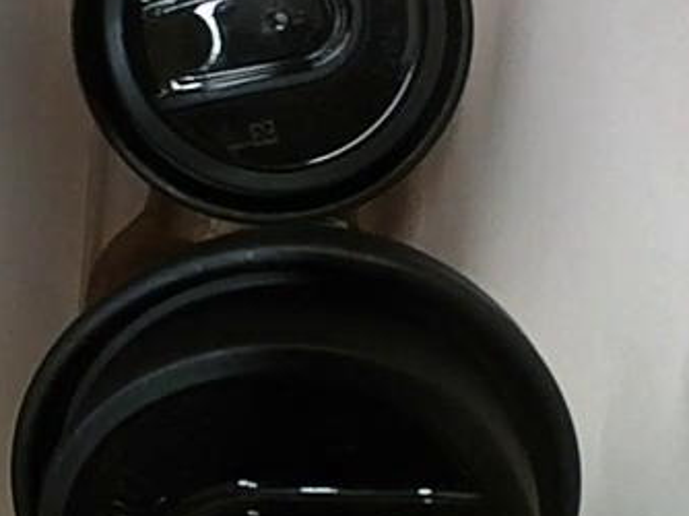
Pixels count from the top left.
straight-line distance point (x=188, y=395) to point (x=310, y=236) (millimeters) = 28
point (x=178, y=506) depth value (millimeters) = 78
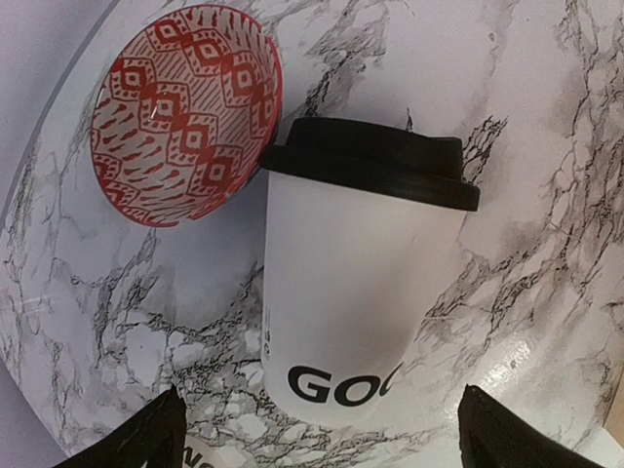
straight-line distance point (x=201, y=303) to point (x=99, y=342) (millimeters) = 122
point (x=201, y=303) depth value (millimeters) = 205
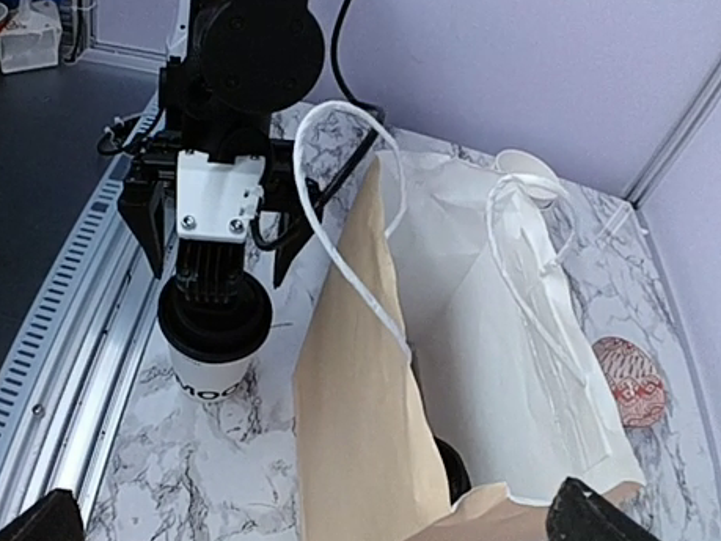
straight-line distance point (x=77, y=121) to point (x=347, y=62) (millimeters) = 417
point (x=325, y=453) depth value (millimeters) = 358
